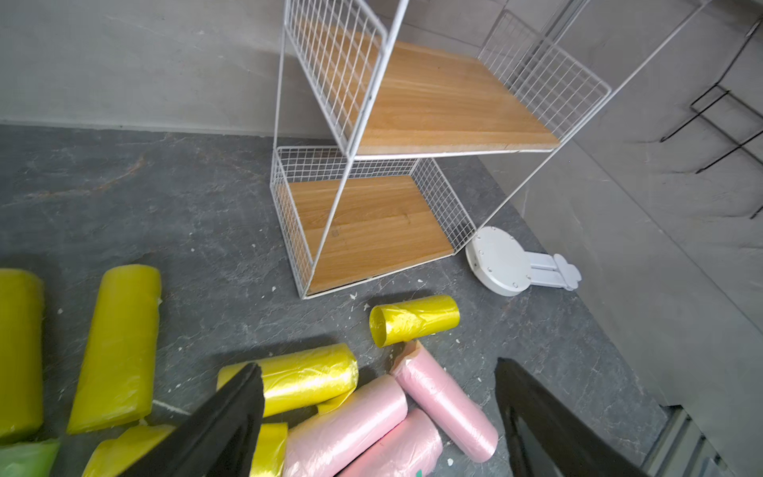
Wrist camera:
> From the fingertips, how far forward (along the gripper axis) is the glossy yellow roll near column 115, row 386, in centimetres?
about 8.3 cm
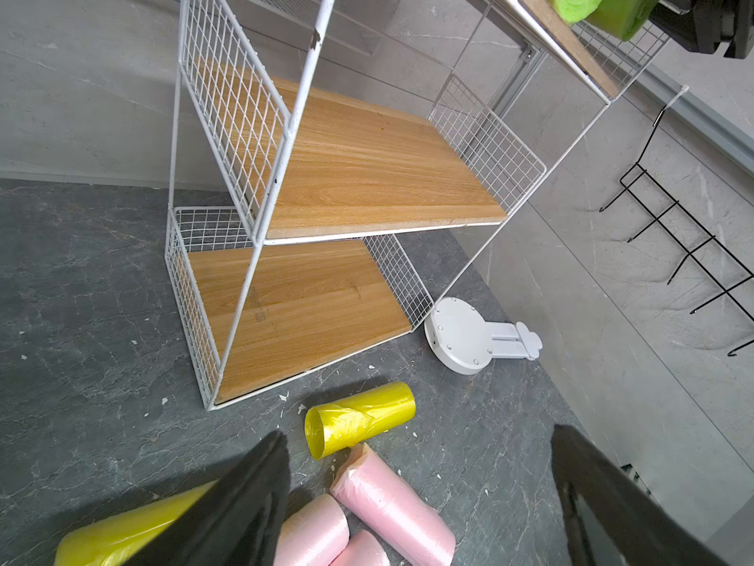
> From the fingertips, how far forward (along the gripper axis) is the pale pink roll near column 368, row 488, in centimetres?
about 13.4 cm
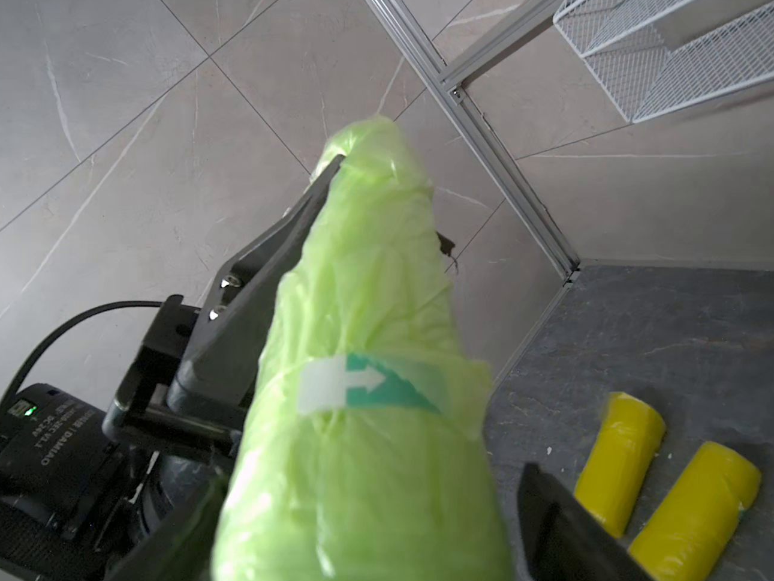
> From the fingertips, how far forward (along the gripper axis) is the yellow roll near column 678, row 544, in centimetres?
about 14.8 cm
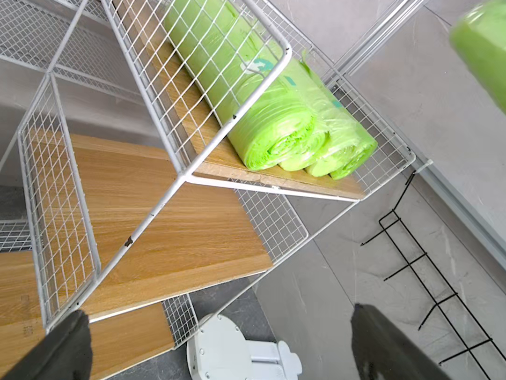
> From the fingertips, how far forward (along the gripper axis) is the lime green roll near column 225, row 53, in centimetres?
about 13.7 cm
